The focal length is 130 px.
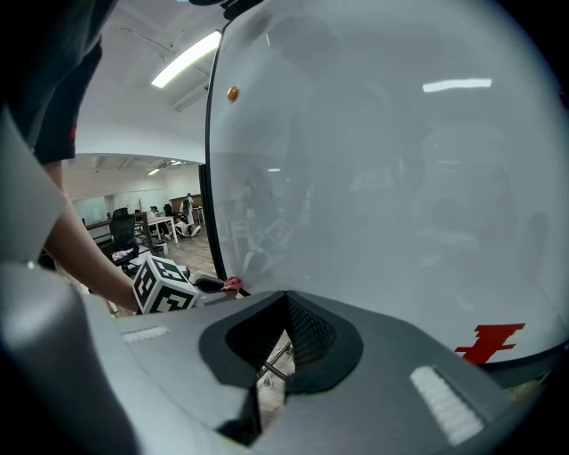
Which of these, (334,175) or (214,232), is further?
(214,232)

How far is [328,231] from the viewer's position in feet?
0.500

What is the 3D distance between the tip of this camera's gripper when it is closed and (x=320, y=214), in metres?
0.092

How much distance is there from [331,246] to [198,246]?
3339 millimetres

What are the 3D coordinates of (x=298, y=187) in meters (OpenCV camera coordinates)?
(0.014, -0.046, 0.164)

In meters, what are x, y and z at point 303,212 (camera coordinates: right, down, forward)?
(0.021, -0.015, 0.167)

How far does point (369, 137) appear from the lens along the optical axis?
0.342 ft

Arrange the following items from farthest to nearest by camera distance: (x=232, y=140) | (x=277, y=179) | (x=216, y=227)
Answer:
(x=216, y=227), (x=232, y=140), (x=277, y=179)

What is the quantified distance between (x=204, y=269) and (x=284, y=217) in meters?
2.247

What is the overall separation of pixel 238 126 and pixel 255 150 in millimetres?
72

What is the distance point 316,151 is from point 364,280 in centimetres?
15.8

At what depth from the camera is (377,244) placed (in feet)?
0.401

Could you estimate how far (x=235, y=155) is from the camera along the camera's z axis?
224mm

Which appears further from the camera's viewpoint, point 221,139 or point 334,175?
point 221,139

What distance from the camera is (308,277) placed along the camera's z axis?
18.3 centimetres

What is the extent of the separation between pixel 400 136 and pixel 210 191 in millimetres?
362

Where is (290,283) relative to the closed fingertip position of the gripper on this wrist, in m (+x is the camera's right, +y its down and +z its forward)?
(0.012, 0.044, 0.101)

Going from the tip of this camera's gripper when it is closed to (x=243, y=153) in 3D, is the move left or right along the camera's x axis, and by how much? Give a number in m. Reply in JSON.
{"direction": "left", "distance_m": 0.069}

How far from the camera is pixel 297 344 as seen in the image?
0.270ft

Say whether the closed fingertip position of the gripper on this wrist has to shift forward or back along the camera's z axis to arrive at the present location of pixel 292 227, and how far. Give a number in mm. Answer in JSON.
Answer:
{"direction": "forward", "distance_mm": 75}

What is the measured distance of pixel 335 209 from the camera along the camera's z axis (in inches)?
5.60

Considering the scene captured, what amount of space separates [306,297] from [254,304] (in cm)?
3.8

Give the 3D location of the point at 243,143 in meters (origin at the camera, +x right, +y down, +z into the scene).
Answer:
(-0.076, -0.140, 0.205)

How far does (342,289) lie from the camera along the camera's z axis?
0.157 meters

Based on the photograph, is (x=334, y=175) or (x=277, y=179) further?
(x=277, y=179)

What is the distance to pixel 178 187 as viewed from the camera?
3.781 metres

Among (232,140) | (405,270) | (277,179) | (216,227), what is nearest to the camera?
(405,270)
